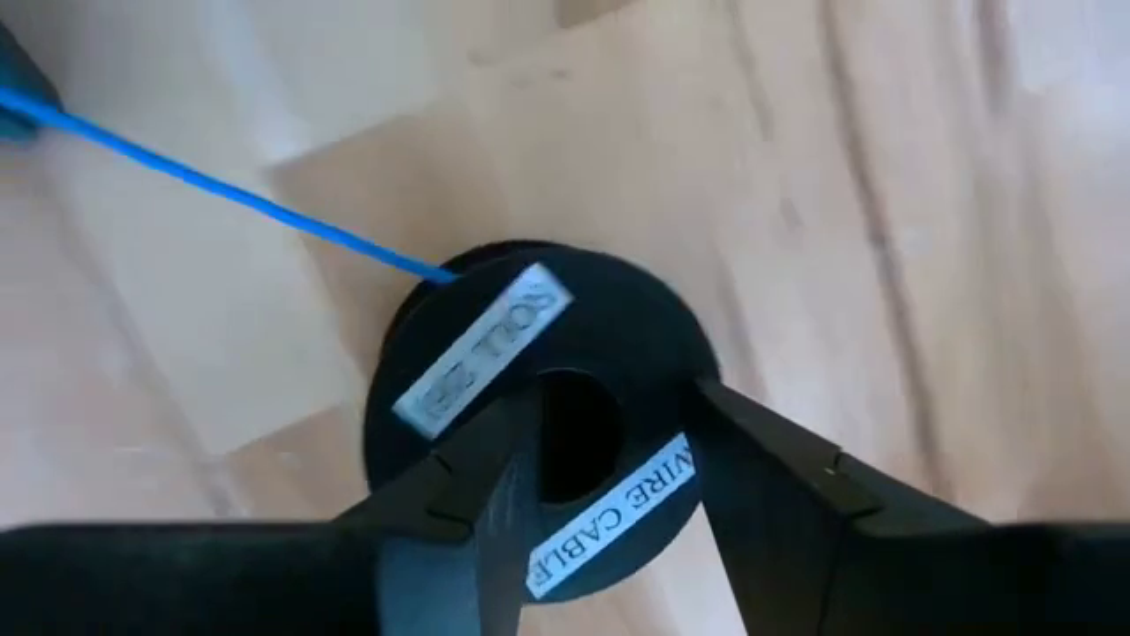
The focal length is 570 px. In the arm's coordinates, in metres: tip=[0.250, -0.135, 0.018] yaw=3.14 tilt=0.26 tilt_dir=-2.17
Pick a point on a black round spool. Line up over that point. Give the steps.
Black round spool: pixel (613, 361)
Where the gripper would land: (618, 408)
Offset right in the picture ≈ -0.002 m
Offset up in the picture ≈ 0.010 m
Picture right, in the arm's axes = (cos(yaw), sin(yaw)) = (cos(3.14), sin(3.14)) = (-1.000, 0.002)
Picture up, in the arm's axes = (-sin(yaw), cos(yaw)) = (-0.002, -1.000)
Move = offset right · picture right + offset up · picture up = -0.002 · (-1.000, 0.002) + 0.010 · (-0.002, -1.000) = (0.002, -0.010) m
New position = tip + move = (0.250, -0.135) + (0.002, -0.010) = (0.252, -0.145) m
Distance to move = √(0.002² + (-0.010)²) = 0.010 m
Lined up before moving (within 0.02 m)? 0.010 < 0.02, so yes
